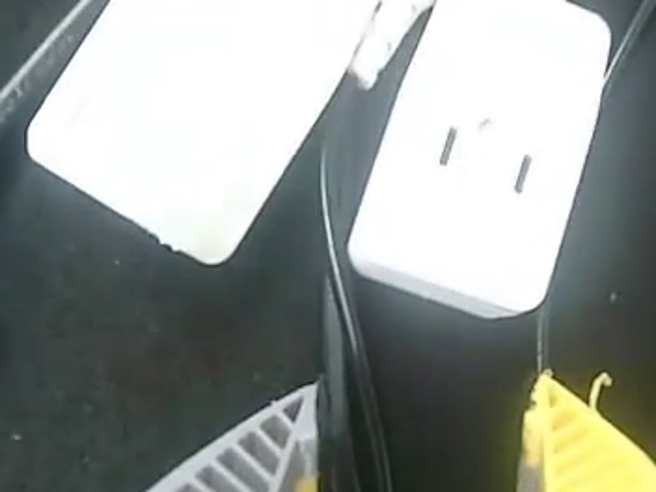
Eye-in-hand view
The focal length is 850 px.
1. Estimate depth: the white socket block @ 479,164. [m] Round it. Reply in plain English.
The distance between the lens and the white socket block @ 479,164 is 0.13 meters.
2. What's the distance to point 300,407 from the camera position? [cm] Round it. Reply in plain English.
The depth of point 300,407 is 12 centimeters.
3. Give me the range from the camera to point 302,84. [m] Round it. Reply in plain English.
Along the camera's viewing axis, point 302,84 is 0.13 meters out.
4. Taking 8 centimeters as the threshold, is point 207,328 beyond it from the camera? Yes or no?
yes
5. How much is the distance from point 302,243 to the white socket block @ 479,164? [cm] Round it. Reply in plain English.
The straight-line distance between point 302,243 and the white socket block @ 479,164 is 4 centimeters.
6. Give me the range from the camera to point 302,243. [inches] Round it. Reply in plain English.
The estimated depth of point 302,243 from the camera is 6 inches.
